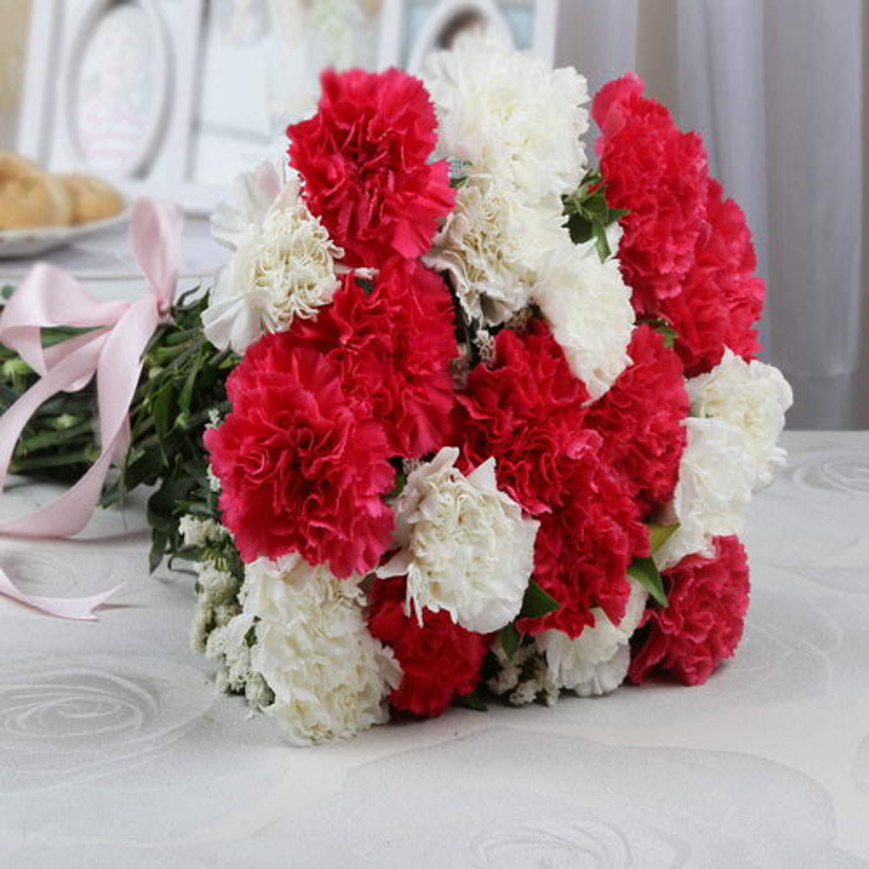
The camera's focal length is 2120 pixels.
> which one is more distant the pastry on plate at pixel (91, 197) or the white carnation at pixel (315, 650)
Tell me briefly.
The farther one is the pastry on plate.
> How long is the white carnation at pixel (315, 650) in reality in cm? Tell me briefly.
About 6.5 cm.
